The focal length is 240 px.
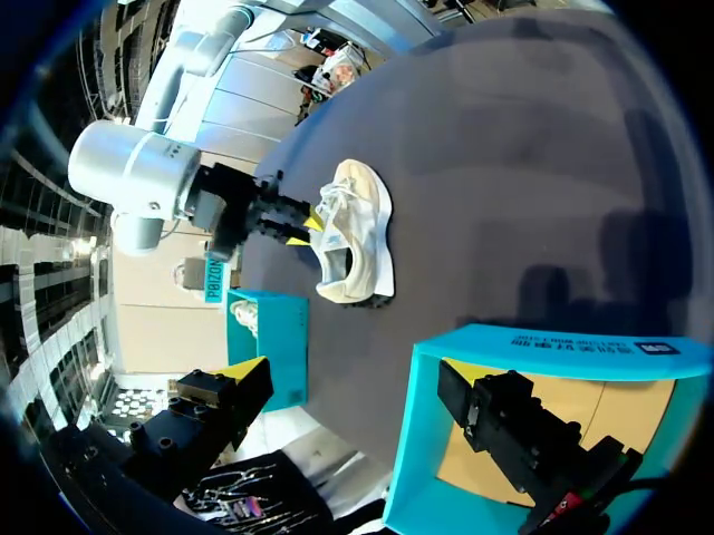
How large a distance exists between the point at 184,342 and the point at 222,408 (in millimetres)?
2789

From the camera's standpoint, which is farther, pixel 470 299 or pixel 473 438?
pixel 470 299

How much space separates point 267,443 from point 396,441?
3831mm

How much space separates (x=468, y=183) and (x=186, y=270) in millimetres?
2005

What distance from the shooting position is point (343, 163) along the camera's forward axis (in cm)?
43.0

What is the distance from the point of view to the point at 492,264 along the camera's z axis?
0.909 ft

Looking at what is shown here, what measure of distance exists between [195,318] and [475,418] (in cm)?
273.9

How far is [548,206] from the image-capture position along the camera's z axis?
216 mm

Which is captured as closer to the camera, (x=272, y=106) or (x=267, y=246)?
(x=267, y=246)

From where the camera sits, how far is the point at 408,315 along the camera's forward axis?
14.67 inches

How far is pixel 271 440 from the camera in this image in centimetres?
274.3

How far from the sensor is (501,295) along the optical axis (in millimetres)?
265

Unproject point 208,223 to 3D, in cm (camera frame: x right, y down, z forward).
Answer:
(-17.8, -6.1, 24.2)

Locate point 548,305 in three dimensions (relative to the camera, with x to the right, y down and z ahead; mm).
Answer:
(236, 40, 215)

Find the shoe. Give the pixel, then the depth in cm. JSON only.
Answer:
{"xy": [359, 229], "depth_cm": 36.6}

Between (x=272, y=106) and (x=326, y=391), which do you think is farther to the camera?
(x=272, y=106)

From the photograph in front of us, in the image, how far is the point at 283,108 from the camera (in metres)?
2.21

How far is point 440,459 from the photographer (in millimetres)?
269
